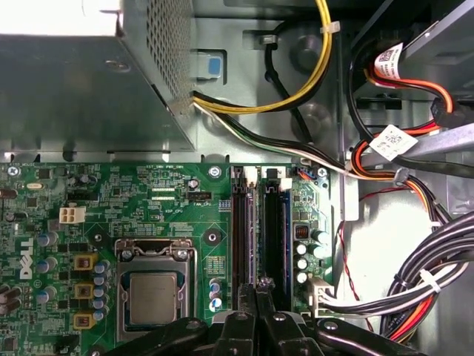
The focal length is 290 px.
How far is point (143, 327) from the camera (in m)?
0.185
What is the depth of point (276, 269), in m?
0.184
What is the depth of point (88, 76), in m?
0.076
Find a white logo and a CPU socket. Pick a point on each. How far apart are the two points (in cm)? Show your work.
White logo: pixel (25, 261), depth ≈ 19.0 cm
CPU socket: pixel (157, 270), depth ≈ 18.8 cm
Difference in the image plane ≈ 8.7 cm
Depth difference = 19.0 - 18.8 = 0.2 cm
Straight-line distance = √(difference in the image plane² + depth difference²) = √(8.7² + 0.2²) = 8.7 cm
